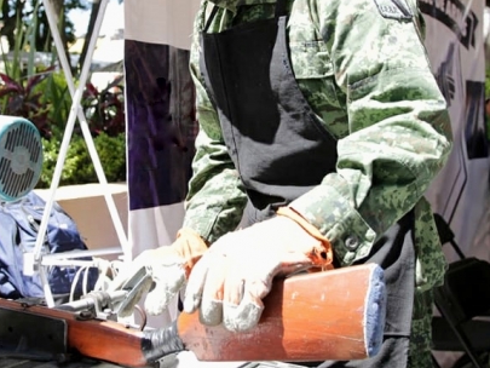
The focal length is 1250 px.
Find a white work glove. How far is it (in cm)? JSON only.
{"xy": [252, 269], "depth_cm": 155.4}
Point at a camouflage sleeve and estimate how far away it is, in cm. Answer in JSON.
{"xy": [375, 105], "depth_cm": 173.3}
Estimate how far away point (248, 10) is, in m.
2.067
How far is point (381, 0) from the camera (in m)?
1.794
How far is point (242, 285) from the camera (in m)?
1.551
